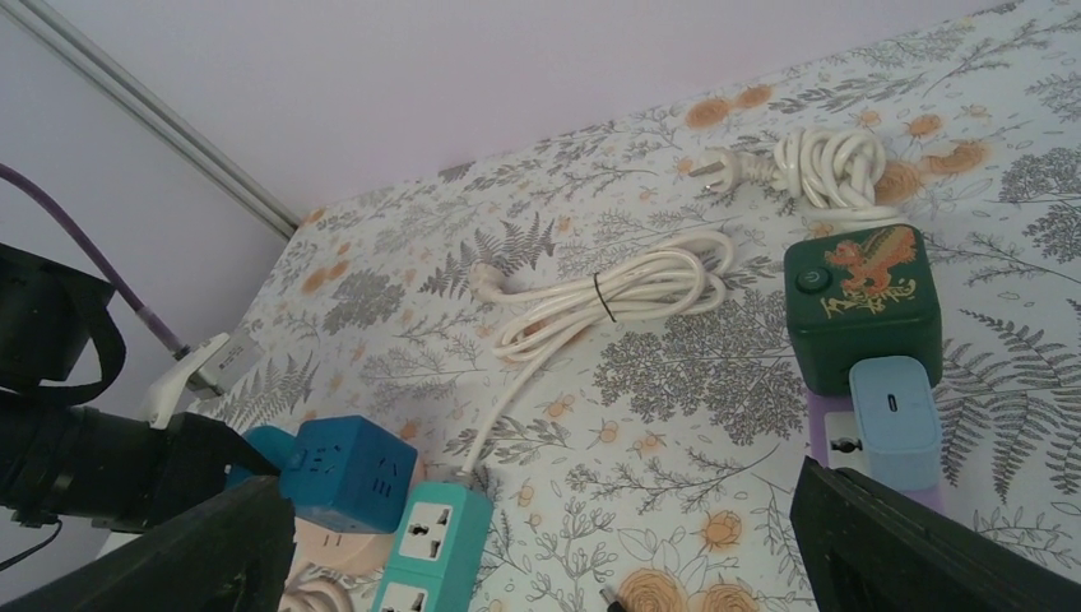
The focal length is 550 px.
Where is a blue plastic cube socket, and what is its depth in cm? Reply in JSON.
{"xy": [347, 472], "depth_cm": 33.4}
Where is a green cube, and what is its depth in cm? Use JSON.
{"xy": [861, 298], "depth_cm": 22.8}
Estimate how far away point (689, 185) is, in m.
0.45
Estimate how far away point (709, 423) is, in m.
0.33
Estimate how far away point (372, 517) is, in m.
0.34
